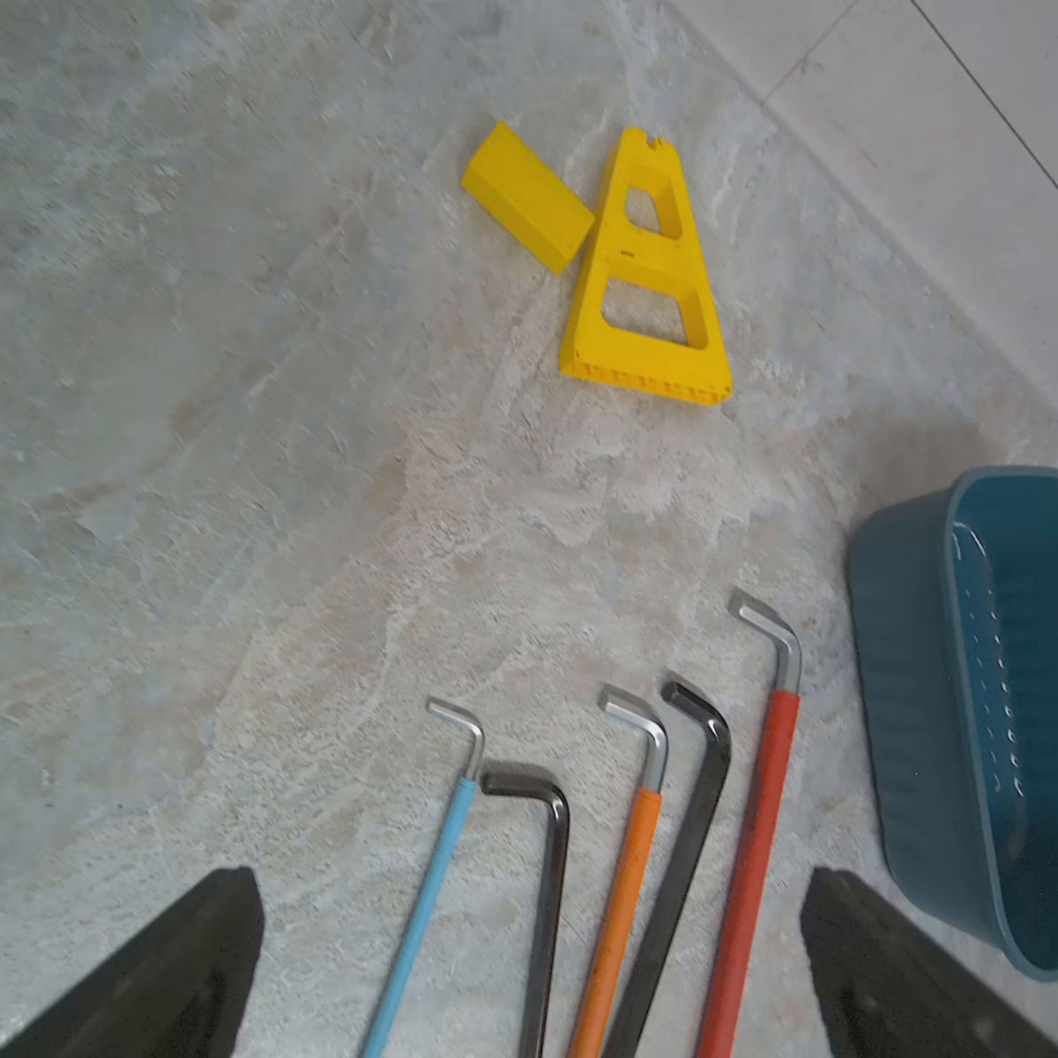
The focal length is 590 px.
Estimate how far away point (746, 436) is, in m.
0.330
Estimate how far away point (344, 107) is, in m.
0.251
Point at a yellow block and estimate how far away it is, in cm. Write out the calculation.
Pixel: (514, 185)
Endpoints: (503, 225), (552, 173)
Apparent size = √((552 − 503)² + (225 − 173)²) = 71 px
Real size ≈ 3.2 cm
Distance = focal length × real size / apparent size = 590 × 3.2 / 71 = 26.6 cm
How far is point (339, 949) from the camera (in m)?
0.212
